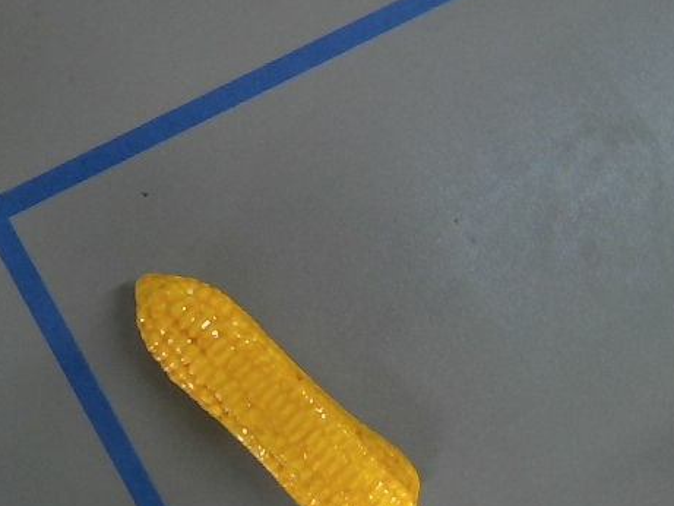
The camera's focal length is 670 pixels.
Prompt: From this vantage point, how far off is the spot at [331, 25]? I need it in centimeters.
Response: 28.6 centimeters

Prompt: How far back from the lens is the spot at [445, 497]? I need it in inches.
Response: 11.2 inches

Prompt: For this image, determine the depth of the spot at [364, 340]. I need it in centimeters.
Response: 28.3 centimeters

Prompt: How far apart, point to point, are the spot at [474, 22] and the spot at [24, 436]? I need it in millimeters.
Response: 254 millimeters

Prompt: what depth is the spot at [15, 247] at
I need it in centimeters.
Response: 26.7 centimeters

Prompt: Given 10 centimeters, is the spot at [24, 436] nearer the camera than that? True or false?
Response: false

